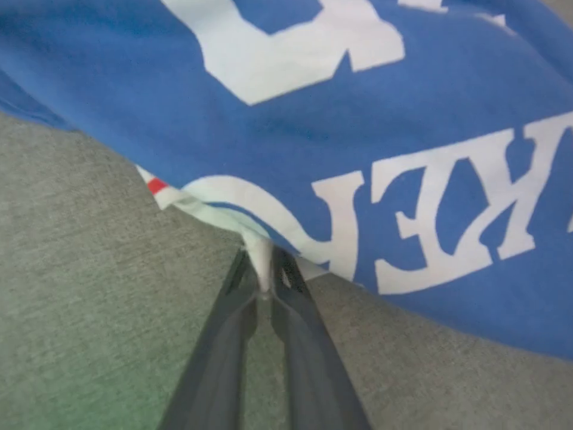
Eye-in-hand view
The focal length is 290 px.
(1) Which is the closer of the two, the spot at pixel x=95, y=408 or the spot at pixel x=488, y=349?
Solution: the spot at pixel x=95, y=408
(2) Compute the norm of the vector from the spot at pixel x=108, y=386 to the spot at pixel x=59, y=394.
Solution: 1.4 cm
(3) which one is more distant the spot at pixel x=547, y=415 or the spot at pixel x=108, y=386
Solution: the spot at pixel x=547, y=415
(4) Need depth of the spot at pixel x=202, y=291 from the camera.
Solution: 9.9 cm
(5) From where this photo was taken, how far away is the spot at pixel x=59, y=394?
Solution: 8.3 cm
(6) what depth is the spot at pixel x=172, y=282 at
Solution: 9.8 cm
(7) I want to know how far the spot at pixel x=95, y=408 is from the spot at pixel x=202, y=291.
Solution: 4.5 cm
